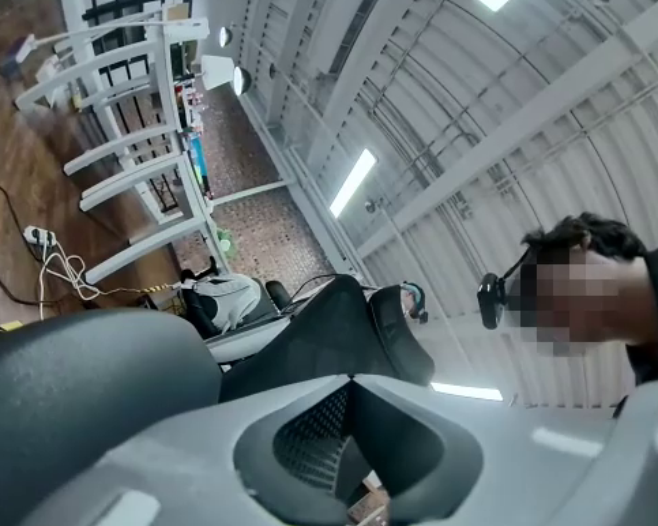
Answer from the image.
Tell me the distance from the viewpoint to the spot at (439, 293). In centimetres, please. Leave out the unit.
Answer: 252.7
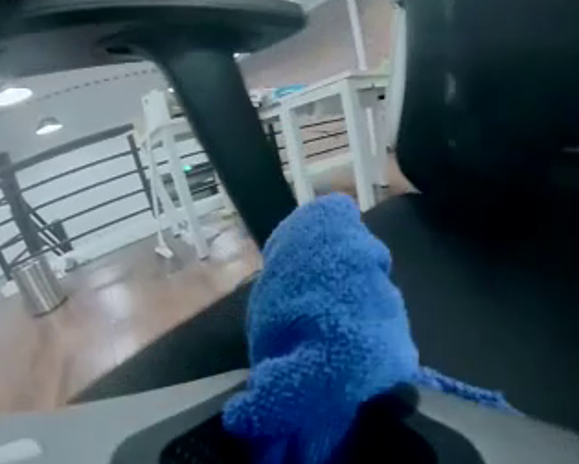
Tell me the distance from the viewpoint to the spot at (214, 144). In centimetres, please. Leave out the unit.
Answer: 19.1
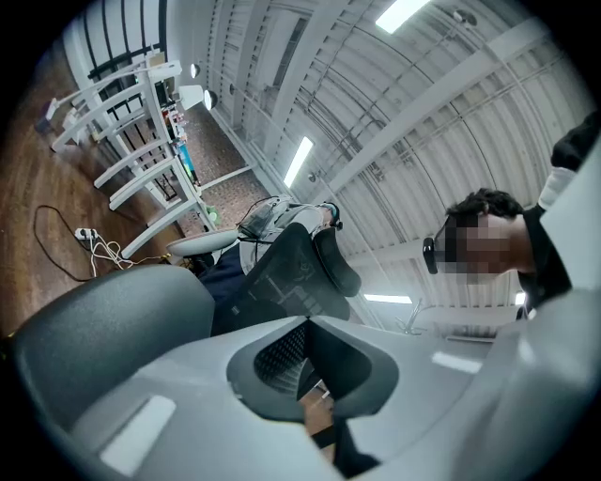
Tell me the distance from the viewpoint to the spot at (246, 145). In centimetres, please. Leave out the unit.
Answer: 323.9
